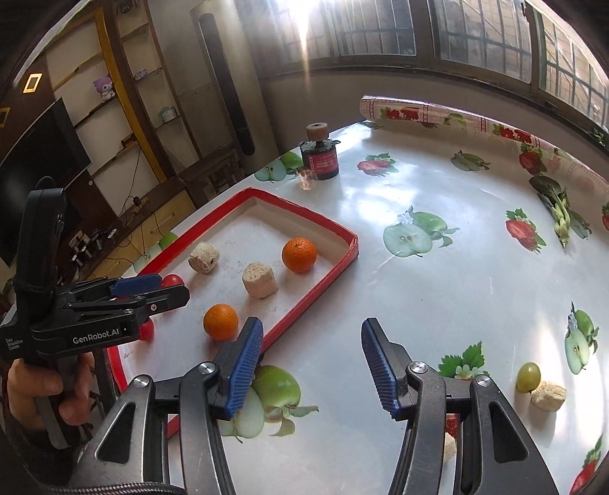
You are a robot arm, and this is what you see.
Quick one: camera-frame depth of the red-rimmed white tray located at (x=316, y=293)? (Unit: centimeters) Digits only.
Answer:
21.1
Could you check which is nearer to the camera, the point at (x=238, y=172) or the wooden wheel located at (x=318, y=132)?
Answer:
wooden wheel located at (x=318, y=132)
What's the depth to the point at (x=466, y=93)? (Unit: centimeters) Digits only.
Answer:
73.5
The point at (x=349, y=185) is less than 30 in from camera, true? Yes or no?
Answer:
Yes.
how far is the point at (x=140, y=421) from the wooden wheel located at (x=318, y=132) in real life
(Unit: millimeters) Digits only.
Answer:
370
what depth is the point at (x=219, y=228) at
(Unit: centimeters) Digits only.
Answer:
32.9
